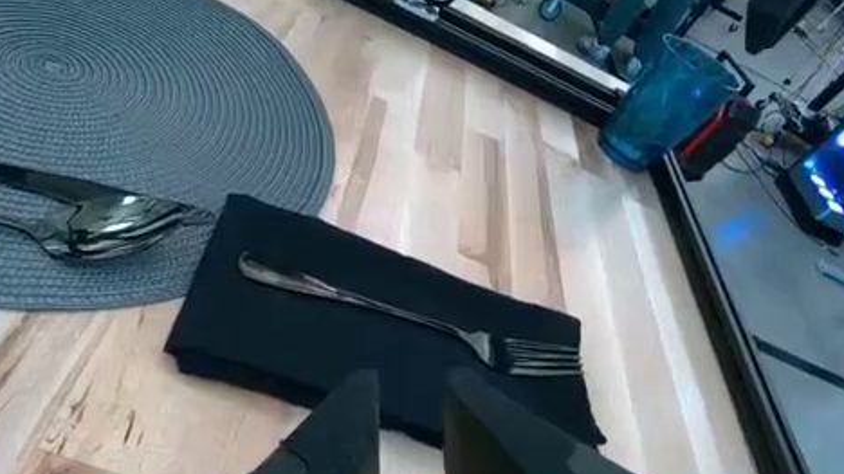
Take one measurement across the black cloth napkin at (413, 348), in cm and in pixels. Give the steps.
Actual size ≈ 23.7 cm
Endpoints: (195, 278), (588, 405)
Size in pixels = √((588 - 195)² + (405 - 278)²) = 413 px
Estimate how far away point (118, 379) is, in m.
0.25
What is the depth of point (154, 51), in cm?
41.8
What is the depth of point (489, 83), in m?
0.61
